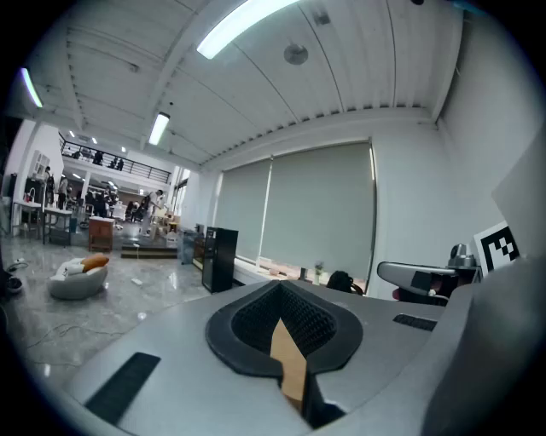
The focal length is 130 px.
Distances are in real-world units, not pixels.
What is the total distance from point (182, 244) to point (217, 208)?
1.27 m

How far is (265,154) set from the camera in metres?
2.31

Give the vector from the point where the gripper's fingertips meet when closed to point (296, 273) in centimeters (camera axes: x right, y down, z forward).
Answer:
(29.6, 84.4, 179.9)

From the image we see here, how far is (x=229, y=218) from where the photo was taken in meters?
2.84

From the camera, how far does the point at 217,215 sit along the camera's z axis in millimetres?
3135

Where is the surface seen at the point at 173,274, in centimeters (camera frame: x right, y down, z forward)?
(-197.1, 110.8, 194.7)

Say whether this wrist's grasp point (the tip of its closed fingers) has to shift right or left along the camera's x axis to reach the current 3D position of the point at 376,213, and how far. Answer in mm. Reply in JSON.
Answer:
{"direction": "right", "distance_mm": 1206}

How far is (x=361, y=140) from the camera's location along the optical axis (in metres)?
1.51

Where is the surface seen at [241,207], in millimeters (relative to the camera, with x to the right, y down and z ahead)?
(-768, -201, 2684)

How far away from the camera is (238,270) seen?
2.20 metres

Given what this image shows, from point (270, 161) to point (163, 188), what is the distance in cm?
608.7

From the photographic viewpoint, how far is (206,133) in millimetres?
2126

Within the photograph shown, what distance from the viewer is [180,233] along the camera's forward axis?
9.114ft

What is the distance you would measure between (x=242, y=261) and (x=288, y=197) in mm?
1567

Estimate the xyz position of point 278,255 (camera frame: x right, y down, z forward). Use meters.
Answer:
(0.024, 0.634, 2.026)

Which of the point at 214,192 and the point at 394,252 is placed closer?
the point at 394,252

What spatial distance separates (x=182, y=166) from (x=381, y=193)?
15.315ft

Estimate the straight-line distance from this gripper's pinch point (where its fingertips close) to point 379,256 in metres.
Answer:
1.57

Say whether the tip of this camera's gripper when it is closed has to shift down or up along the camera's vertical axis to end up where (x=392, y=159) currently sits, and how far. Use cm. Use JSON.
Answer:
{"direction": "up", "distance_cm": 73.5}

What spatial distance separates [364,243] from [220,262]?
2018 mm

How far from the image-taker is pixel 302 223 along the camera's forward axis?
1881 mm

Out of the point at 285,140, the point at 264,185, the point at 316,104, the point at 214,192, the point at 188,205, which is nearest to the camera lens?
the point at 316,104

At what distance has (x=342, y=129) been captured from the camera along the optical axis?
4.984ft

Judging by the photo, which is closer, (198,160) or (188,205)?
(198,160)

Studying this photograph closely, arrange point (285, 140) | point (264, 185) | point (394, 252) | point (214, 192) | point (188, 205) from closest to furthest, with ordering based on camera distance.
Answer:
point (394, 252) → point (285, 140) → point (264, 185) → point (214, 192) → point (188, 205)

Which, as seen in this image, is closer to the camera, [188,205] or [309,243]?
[309,243]

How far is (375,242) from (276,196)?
63.75 inches
